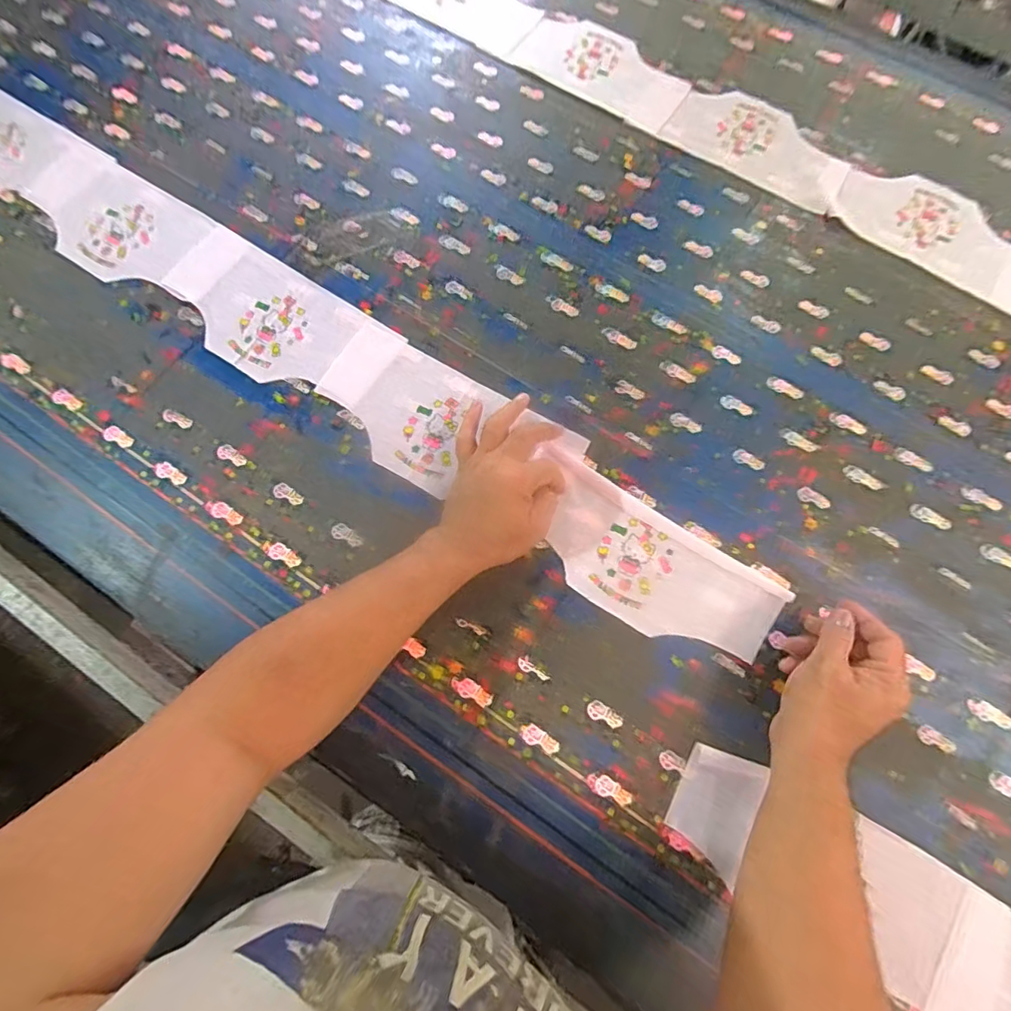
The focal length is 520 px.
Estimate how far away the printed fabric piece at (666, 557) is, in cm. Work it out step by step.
Edge pixels: (545, 448), (785, 605)
Physical size ≈ 28.6 cm
Size in the image = √((785 - 545)² + (605 - 448)²) = 287 px
Depth = focal length · physical size / size in the image = 520 · 28.6 / 287 = 51.8 cm
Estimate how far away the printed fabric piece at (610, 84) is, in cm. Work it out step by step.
Edge pixels: (529, 33), (677, 107)
Physical size ≈ 22.9 cm
Size in the image = √((677 - 529)² + (107 - 33)²) = 165 px
Depth = focal length · physical size / size in the image = 520 · 22.9 / 165 = 72.2 cm
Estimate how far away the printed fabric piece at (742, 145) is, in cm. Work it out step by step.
Edge pixels: (678, 105), (840, 183)
Physical size ≈ 23.6 cm
Size in the image = √((840 - 678)² + (183 - 105)²) = 180 px
Depth = focal length · physical size / size in the image = 520 · 23.6 / 180 = 68.2 cm
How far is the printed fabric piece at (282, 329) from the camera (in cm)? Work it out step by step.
Edge pixels: (177, 264), (371, 386)
Physical size ≈ 26.0 cm
Size in the image = √((371 - 177)² + (386 - 264)²) = 229 px
Depth = focal length · physical size / size in the image = 520 · 26.0 / 229 = 59.0 cm
